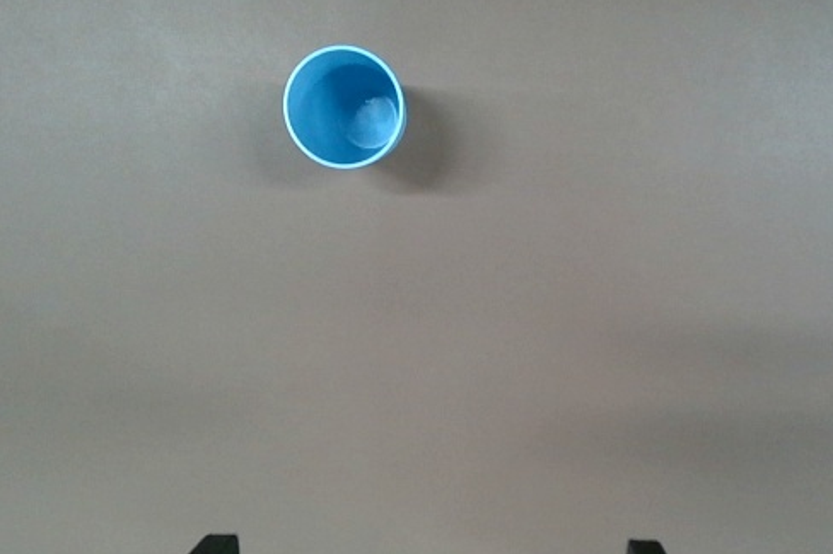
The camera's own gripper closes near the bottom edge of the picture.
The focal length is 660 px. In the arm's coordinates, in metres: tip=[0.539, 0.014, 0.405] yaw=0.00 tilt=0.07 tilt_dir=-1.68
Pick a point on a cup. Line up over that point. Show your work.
Cup: pixel (343, 96)
Where the gripper would land: (468, 294)
Offset right in the picture ≈ -0.093 m
Offset up in the picture ≈ 0.161 m
Picture right, in the arm's axes = (cos(yaw), sin(yaw)) = (cos(0.00), sin(0.00)) = (1.000, 0.000)
Picture up, in the arm's axes = (-sin(yaw), cos(yaw)) = (0.000, 1.000)
Move = offset right × picture right + offset up × picture up = -0.093 × (1.000, 0.000) + 0.161 × (0.000, 1.000) = (-0.093, 0.161) m
Target = tip + move = (0.539, 0.014) + (-0.093, 0.161) = (0.446, 0.175) m
Length of the move = √((-0.093)² + 0.161²) = 0.186 m
Lined up before moving (within 0.02 m)? 0.186 ≥ 0.02, so no
